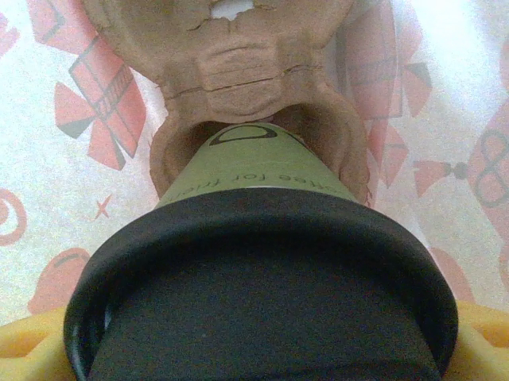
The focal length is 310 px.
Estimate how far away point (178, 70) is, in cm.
13.7
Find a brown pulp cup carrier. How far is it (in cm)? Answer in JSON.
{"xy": [223, 71], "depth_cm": 13.5}
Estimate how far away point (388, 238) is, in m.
0.057
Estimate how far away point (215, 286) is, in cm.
5.4
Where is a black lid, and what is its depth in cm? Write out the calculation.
Location: (329, 255)
Edges: (78, 284), (446, 284)
Size in the image = 446 − 78 = 368 px
Real size ≈ 7.2 cm
Distance = focal length × real size / size in the image = 310 × 7.2 / 368 = 6.1 cm
